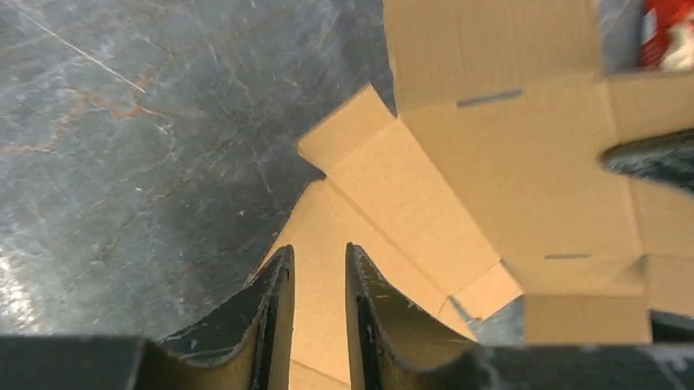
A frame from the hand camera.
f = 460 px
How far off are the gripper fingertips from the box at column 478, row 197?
~0.162 m

